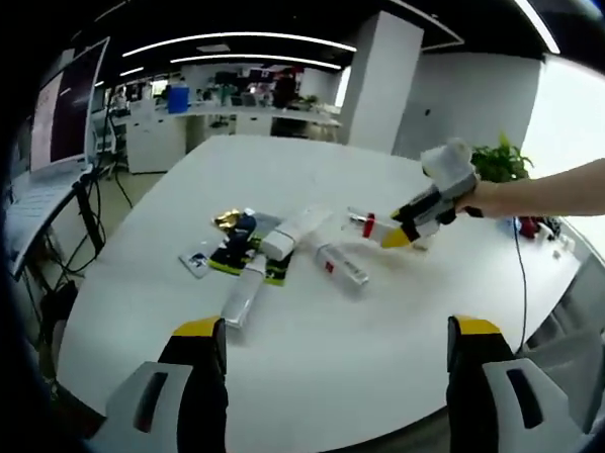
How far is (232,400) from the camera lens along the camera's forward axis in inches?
5.69

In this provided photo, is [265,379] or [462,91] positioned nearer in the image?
[265,379]

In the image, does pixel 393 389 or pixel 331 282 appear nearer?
pixel 393 389

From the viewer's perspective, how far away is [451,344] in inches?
2.92

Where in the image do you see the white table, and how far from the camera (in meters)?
(320, 385), 0.171 meters

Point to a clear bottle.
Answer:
[241,299]

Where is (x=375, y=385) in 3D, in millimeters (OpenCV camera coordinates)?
(71, 169, 171)

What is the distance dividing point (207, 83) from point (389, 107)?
4.568m

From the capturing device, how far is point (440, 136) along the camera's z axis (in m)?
2.376

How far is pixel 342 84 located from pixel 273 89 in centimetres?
205.9

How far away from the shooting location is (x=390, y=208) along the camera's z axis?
1.707 feet

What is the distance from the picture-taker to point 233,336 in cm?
20.7

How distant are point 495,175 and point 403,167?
0.474 m

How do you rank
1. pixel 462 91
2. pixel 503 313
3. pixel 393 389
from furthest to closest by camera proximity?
pixel 462 91 > pixel 503 313 > pixel 393 389

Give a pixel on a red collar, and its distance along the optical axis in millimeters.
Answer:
(363,223), 336 millimeters

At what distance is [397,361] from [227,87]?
530.3cm

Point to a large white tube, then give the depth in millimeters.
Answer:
(292, 233), 328 millimeters

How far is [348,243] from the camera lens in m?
0.377

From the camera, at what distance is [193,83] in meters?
4.102

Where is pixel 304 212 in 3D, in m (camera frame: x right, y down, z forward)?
(0.003, -0.026, 0.406)

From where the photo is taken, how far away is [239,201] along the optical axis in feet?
1.474
